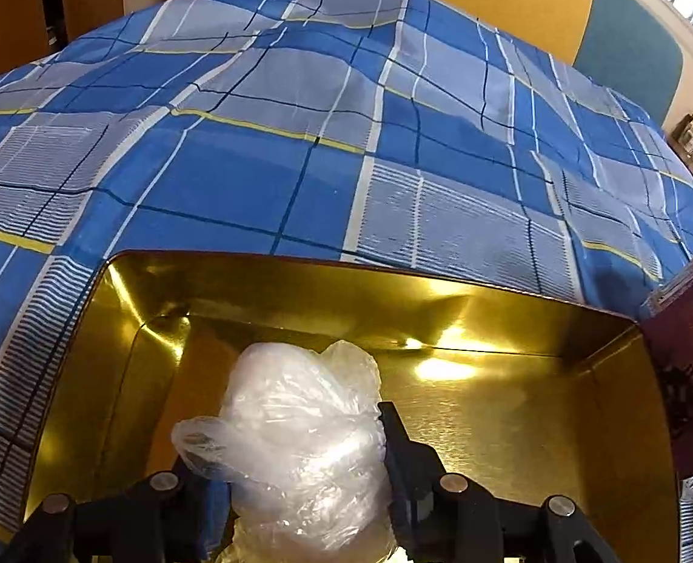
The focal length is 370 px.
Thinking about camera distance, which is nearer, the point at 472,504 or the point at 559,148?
the point at 472,504

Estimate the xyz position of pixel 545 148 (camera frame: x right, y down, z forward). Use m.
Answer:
(0.261, -0.177, 0.415)

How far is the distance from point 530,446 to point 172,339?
192 millimetres

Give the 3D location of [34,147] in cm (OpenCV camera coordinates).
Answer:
(-26.2, -12.5, 22.2)

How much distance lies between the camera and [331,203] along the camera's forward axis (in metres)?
0.233

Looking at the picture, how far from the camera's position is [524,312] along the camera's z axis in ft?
0.546

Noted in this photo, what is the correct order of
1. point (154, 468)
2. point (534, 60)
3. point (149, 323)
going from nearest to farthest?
point (154, 468)
point (149, 323)
point (534, 60)

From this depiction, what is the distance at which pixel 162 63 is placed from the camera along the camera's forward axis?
329 mm

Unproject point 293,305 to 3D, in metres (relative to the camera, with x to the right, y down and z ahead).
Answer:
(-0.023, 0.011, 0.163)

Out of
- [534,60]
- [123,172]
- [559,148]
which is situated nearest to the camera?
[123,172]

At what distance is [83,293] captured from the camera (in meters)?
0.165

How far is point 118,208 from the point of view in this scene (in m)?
0.198

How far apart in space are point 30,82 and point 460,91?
55.6 centimetres

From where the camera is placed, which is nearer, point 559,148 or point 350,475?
point 350,475

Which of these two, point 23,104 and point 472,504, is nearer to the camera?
point 472,504

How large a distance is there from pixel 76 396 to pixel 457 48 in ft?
1.807

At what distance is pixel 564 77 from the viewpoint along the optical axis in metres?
0.601

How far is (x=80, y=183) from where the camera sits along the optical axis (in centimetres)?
20.3

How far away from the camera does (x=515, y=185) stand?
0.979 feet

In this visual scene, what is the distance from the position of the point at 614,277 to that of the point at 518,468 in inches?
8.64

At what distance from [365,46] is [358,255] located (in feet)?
1.043

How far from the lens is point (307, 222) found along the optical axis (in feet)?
0.726

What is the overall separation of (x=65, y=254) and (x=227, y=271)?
0.120 m
